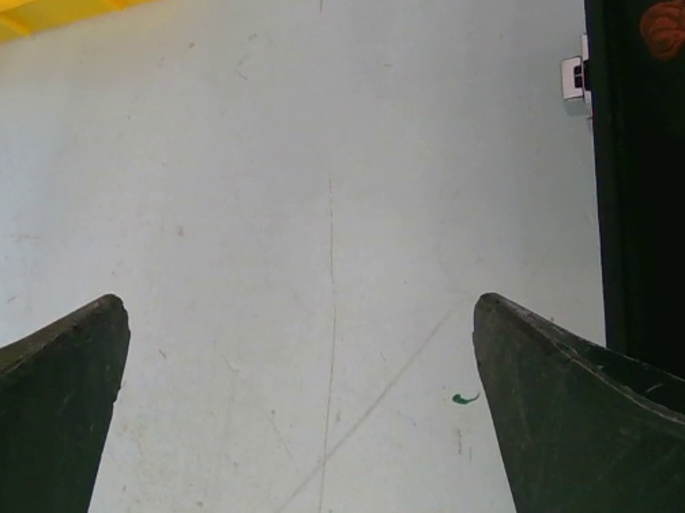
How far away does the point at <307, 161> sit from the point where this was shot? Approx. 335 millimetres
I'd like the distance from the camera to the point at <119, 474>. Approx. 357 millimetres
Depth estimate for the point at <113, 482>, please. Approx. 358 millimetres
Report the depth value at the point at <516, 251>. Approx. 270 millimetres
distance camera the point at <174, 380> Approx. 350 millimetres
Camera distance of the point at <504, 0>? Approx. 296 millimetres
Tell me the distance between the camera and the point at <262, 415>. Approx. 317 millimetres
Give the 3D distance separating the point at <119, 474> and the point at <174, 380>. Approx. 71 millimetres
